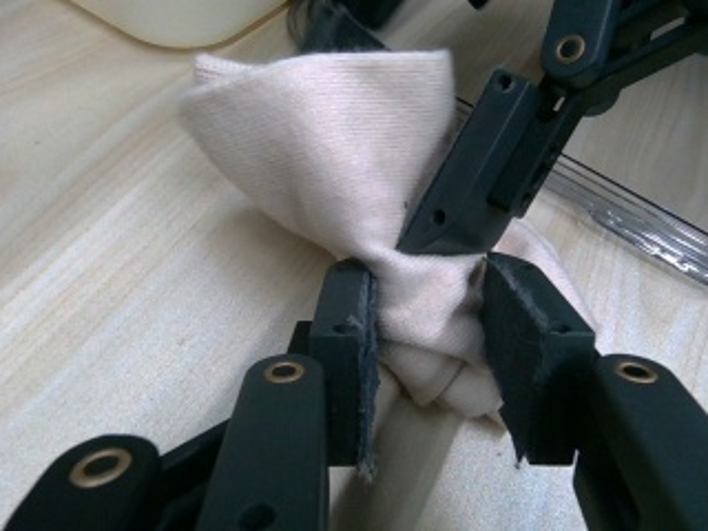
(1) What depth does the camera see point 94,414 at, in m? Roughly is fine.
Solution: 0.10 m
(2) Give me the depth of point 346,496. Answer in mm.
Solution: 99 mm
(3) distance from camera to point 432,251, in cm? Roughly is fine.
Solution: 9 cm
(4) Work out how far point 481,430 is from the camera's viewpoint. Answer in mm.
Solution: 108 mm
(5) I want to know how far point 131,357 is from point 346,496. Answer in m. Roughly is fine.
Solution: 0.06 m
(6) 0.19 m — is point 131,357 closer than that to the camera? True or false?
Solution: True
